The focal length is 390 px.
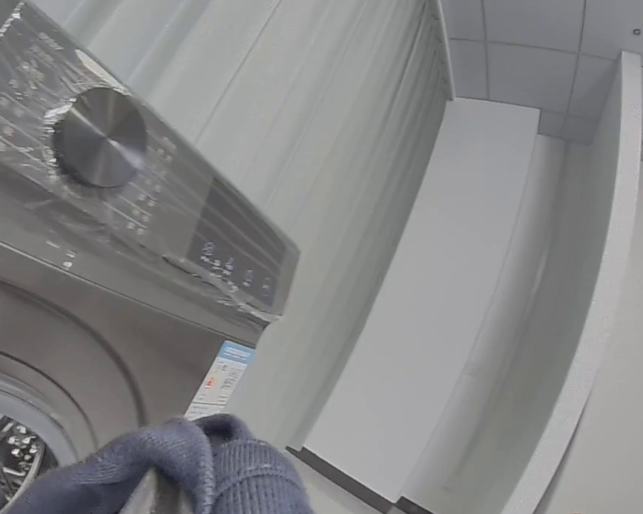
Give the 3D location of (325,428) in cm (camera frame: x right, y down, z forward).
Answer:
(6.3, 109.1, 241.5)

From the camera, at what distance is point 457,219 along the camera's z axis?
2735 millimetres

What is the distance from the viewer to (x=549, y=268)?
2705mm

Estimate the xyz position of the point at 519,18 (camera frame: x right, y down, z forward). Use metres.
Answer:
(1.413, -1.514, 2.292)

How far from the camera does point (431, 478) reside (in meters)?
2.37

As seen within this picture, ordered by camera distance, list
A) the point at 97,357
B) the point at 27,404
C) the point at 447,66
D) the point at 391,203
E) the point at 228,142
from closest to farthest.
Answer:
the point at 27,404 → the point at 97,357 → the point at 228,142 → the point at 391,203 → the point at 447,66

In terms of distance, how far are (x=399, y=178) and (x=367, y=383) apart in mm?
1286

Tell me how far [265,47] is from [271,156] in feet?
1.12

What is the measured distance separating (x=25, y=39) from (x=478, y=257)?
9.078 feet

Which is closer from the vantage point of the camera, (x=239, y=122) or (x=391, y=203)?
(x=239, y=122)

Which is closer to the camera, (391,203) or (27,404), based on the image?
(27,404)

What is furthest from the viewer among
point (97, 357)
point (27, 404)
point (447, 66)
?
point (447, 66)

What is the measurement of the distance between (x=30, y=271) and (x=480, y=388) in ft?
9.09

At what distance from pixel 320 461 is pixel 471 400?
1.04m

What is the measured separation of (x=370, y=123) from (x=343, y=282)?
80.0cm

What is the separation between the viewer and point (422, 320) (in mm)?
2533

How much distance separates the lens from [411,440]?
2318mm

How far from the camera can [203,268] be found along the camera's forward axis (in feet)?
0.99

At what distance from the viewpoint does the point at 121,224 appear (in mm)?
221

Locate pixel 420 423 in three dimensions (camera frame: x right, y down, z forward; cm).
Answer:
(64.6, 101.1, 234.5)

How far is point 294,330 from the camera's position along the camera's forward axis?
1.73 m

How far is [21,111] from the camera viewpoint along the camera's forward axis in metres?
0.15

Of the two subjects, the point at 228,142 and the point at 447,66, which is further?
the point at 447,66
